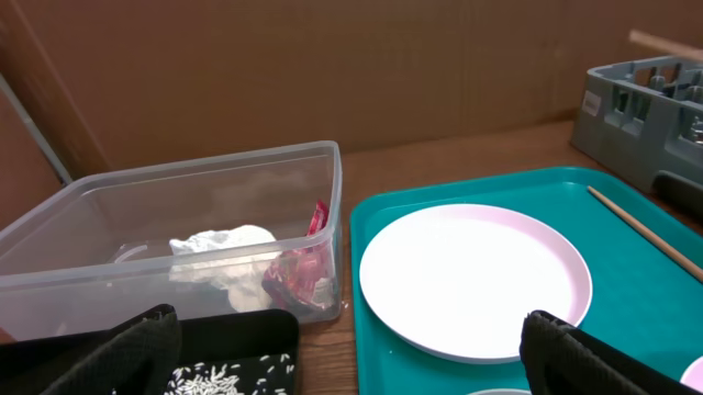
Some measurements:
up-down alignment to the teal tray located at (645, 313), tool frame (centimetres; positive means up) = -12
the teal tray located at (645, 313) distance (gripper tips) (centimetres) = 28
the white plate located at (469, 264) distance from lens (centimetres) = 33
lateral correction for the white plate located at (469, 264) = right
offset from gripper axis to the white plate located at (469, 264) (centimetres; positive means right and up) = 11, -13
